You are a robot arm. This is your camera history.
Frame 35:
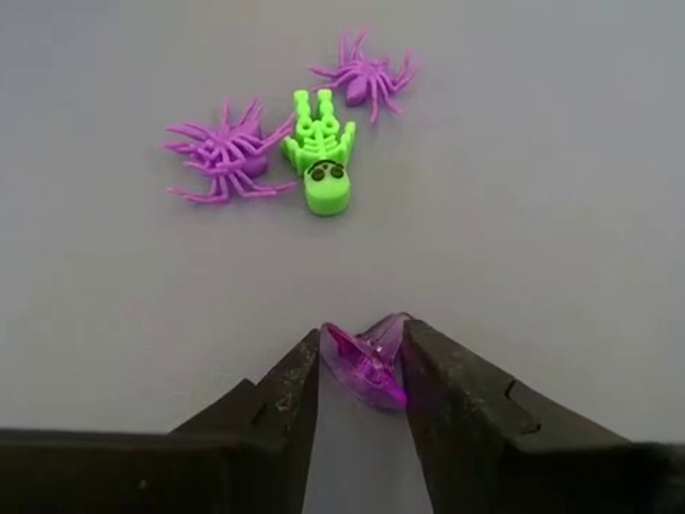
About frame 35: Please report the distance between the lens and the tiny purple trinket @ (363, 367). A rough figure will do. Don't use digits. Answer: Ten centimetres.
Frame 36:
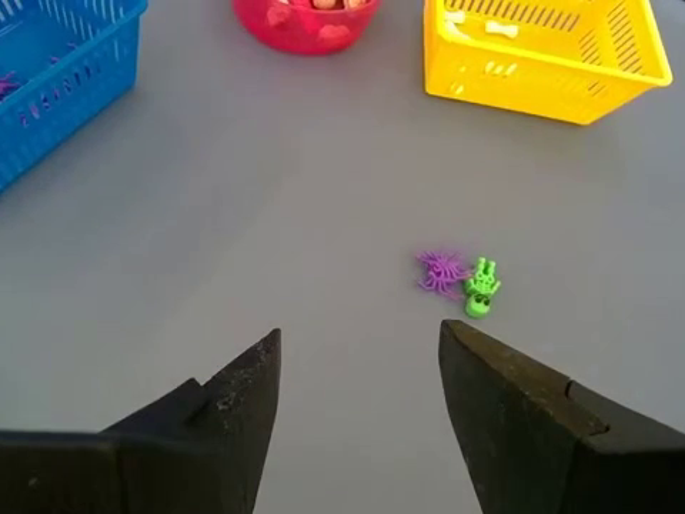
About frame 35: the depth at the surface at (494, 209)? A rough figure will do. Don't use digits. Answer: Thirteen centimetres.
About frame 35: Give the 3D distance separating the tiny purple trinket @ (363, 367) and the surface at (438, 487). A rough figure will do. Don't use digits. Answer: Three centimetres.
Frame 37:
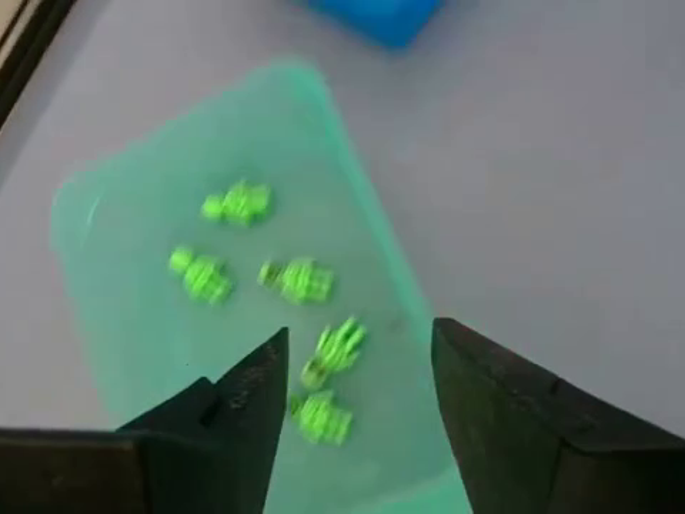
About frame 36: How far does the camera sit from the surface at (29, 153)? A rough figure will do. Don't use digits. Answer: Twenty-three centimetres.
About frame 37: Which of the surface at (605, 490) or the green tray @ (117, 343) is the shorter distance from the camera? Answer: The surface at (605, 490).
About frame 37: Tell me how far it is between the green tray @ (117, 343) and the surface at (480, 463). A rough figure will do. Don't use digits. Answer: Twenty-two centimetres.
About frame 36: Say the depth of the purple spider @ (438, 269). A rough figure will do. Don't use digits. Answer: Twenty-seven centimetres.
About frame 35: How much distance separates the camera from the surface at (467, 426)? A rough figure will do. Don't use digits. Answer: Seven centimetres.
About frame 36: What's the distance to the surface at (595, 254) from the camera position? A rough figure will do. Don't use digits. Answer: Thirty-one centimetres.
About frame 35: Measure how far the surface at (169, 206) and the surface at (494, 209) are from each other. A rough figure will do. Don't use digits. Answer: Nine centimetres.
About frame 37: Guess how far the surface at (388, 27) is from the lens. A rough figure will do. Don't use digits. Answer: Twenty-one centimetres.
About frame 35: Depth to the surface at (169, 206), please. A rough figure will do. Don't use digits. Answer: Twelve centimetres.
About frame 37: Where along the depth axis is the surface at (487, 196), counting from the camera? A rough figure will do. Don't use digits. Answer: Twenty-two centimetres.
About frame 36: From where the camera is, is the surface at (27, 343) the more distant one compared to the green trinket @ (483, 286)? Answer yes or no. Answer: No.
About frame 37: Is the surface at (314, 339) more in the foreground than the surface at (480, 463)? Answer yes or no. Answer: No.
